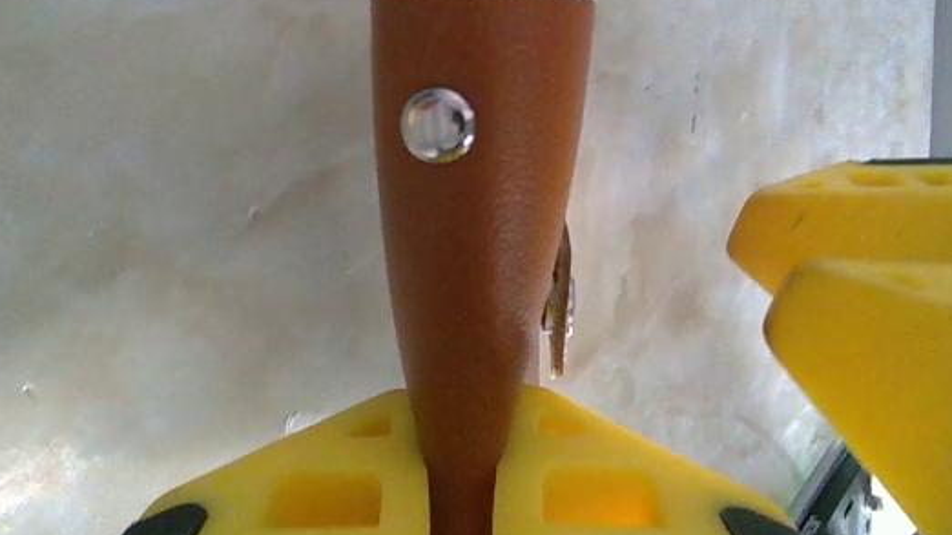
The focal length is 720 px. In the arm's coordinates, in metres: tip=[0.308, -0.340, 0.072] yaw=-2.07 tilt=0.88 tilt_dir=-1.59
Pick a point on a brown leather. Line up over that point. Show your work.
Brown leather: at (473, 225)
Spot straight below the gripper: (241, 335)
Gap right in the picture ≈ -0.018 m (measured parallel to the ground, though from here the point appears right of the landing spot)
Gap up in the picture ≈ 0.031 m
Picture right, in the arm's axes = (cos(yaw), sin(yaw)) = (cos(-2.07), sin(-2.07)) = (-0.479, -0.878)
Picture up, in the arm's axes = (-sin(yaw), cos(yaw)) = (0.878, -0.479)
Move = gap right × picture right + gap up × picture up = -0.018 × (-0.479, -0.878) + 0.031 × (0.878, -0.479) = (0.036, 0.001) m
New position = tip + move = (0.308, -0.340) + (0.036, 0.001) = (0.344, -0.339) m
Length of the move = √(0.036² + 0.001²) = 0.036 m
Lined up to begin with (within 0.02 m)? 0.036 ≥ 0.02, so no
